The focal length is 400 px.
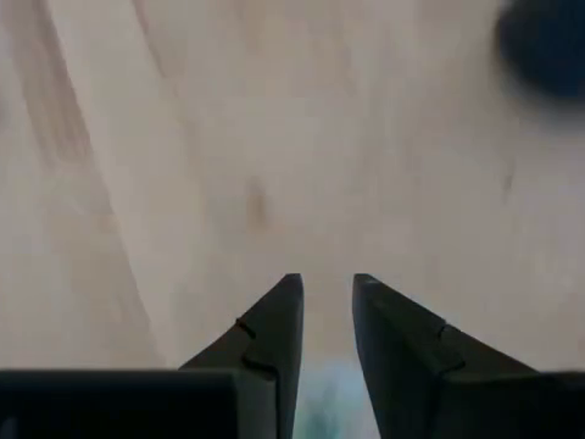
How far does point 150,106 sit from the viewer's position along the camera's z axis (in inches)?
8.06

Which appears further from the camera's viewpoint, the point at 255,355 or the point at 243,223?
the point at 243,223

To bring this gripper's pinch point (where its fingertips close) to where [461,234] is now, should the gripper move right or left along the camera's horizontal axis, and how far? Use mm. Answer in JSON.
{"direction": "right", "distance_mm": 78}

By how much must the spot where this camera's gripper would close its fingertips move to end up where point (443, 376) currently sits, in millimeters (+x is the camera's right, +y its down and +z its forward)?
(13, 4, -53)

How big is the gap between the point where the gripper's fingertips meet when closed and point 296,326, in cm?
3.1

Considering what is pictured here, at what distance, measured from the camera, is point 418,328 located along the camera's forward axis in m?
0.072

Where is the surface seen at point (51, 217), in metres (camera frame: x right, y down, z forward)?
(-0.123, -0.001, 0.198)

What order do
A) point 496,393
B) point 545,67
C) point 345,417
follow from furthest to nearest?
point 545,67, point 345,417, point 496,393

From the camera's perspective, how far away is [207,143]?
204 millimetres

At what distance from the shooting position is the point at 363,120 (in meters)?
0.208

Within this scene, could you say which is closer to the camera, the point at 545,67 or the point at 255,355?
the point at 255,355

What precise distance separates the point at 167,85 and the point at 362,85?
103mm

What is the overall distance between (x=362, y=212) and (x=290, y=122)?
0.197ft

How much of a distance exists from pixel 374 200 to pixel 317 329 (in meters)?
0.072

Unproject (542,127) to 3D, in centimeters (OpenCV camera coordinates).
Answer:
(13.3, -4.9, 21.0)

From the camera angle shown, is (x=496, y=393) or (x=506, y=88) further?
(x=506, y=88)

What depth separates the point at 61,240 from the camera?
19.7 cm

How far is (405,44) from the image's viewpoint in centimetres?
21.2

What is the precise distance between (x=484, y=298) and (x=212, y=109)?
0.171m

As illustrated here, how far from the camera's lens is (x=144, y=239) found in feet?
0.651

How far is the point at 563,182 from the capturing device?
0.208 meters

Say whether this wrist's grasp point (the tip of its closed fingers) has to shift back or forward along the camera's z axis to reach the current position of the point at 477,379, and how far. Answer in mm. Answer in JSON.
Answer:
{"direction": "back", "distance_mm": 58}

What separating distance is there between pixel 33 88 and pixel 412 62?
0.660 feet

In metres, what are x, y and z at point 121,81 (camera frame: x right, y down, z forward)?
(-0.090, -0.073, 0.205)

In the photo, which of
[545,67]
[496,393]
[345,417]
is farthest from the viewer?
[545,67]

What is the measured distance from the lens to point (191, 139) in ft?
0.669

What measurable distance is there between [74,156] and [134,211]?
0.141ft
